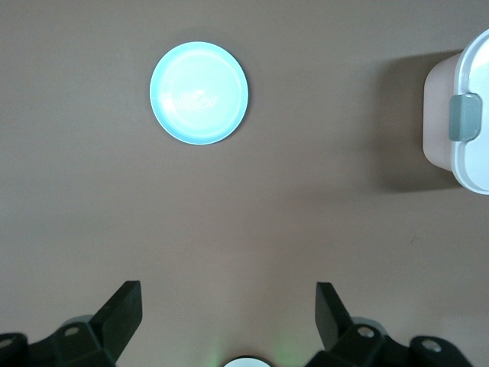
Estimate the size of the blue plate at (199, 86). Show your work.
Actual size ~ 18.5 cm
Edges: (199, 42), (199, 144)
Size in the image = 144 - 42 = 102 px
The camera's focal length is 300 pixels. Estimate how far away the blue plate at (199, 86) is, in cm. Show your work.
Distance from the camera = focal length * actual size / size in the image = 300 * 18.5 / 102 = 54.4 cm
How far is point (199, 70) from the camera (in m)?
0.552
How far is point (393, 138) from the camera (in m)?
0.574
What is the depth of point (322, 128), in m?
0.575
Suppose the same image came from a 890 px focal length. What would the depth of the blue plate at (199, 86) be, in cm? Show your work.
Distance from the camera = focal length * actual size / size in the image = 890 * 18.5 / 102 = 161.4 cm
